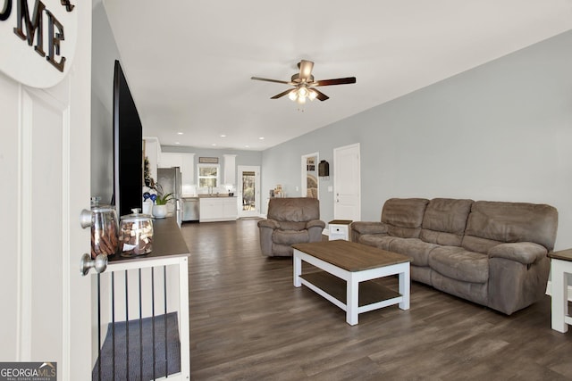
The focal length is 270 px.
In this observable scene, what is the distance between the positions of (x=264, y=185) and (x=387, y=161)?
6277mm

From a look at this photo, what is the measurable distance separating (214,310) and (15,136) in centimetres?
240

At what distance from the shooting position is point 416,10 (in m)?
2.30

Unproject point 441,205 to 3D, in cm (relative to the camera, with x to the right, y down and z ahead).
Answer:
(206, 20, 350)

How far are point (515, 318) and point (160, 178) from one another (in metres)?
7.58

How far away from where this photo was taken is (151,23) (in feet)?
8.05

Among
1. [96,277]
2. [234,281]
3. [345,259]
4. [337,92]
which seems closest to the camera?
[96,277]

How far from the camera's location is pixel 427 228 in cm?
356

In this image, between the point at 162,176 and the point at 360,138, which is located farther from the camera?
the point at 162,176

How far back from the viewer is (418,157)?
13.8 ft

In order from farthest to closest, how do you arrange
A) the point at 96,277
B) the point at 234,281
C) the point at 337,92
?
the point at 337,92 > the point at 234,281 > the point at 96,277

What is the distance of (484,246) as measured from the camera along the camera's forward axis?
2879 millimetres

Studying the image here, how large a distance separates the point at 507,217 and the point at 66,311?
361cm

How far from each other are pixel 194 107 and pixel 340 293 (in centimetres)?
419

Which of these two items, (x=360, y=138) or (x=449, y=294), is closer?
(x=449, y=294)

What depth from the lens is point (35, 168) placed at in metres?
0.55

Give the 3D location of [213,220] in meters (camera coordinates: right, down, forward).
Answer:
(-2.47, 1.03, 9.02)

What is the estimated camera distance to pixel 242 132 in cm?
713

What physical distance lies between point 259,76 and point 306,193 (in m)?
4.28

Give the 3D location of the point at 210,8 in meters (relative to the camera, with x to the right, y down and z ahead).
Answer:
(-0.64, -1.55, 2.26)

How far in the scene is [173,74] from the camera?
140 inches

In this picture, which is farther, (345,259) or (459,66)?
(459,66)

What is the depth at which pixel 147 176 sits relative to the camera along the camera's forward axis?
4.75 metres
